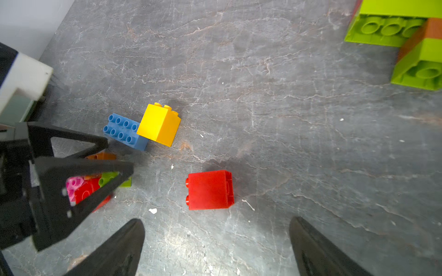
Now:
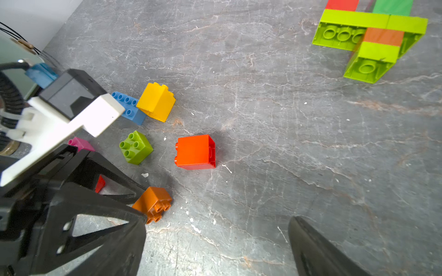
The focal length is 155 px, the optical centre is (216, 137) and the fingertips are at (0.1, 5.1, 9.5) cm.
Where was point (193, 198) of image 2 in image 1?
[211, 241]
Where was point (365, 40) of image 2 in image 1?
[428, 36]
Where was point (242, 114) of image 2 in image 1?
[262, 136]
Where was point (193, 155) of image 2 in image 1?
[207, 196]
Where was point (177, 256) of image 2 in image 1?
out of view
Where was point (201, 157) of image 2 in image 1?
[218, 200]
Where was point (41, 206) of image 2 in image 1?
out of view
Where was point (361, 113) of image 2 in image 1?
[420, 132]
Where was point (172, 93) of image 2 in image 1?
[176, 112]
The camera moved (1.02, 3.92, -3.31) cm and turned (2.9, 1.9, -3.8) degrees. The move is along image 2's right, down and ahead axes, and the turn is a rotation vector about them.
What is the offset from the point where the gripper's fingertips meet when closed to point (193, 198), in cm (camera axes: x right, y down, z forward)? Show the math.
In image 1: (211, 241)
Lens distortion: small
Without the rotation = (211, 241) rotated by (-2.9, -1.9, 3.8) degrees = (198, 252)
Parallax in y = 252 - 198 = 54 px
Pixels from centre = 252 - 137 = 115 px
Depth = (focal length · move down - pixels from centre · move ahead) / parallax = (155 · 3.92 - 115 · (-3.31)) / 54 = (607.6 - (-380.65)) / 54 = 988.25 / 54 = 18.3 cm
Right of the camera ≈ -2.7 cm
Down from the camera ≈ 6.8 cm
Offset = (right, down, depth) - fingertips = (-2.7, 6.8, 18.3) - (0.1, 5.1, 9.5) = (-2.8, 1.7, 8.8) cm
Between the fingers? no
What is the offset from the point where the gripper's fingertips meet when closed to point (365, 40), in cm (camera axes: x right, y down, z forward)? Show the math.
In image 1: (428, 36)
Lens distortion: small
Without the rotation = (428, 36) rotated by (-2.9, -1.9, 3.8) degrees = (414, 64)
Parallax in x = 414 - 365 = 49 px
Pixels from centre = 414 - 216 = 198 px
Depth = (focal length · move right - pixels from centre · move ahead) / parallax = (155 · 1.02 - 198 · (-3.31)) / 49 = (158.1 - (-655.38)) / 49 = 813.48 / 49 = 16.6 cm
Right of the camera ≈ 16.1 cm
Down from the camera ≈ -9.8 cm
Offset = (right, down, depth) - fingertips = (16.1, -9.8, 16.6) - (0.1, 5.1, 9.5) = (16.0, -14.9, 7.1) cm
Between the fingers? no
